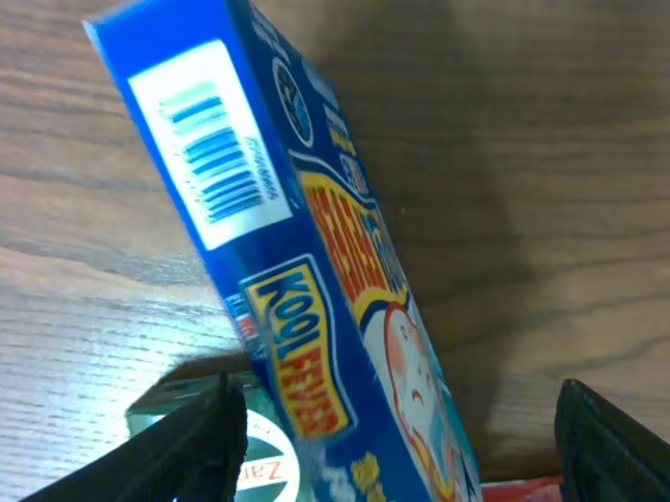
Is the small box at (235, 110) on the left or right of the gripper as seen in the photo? I'd say left.
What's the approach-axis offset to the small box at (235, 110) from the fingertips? Roughly 1.2 centimetres.
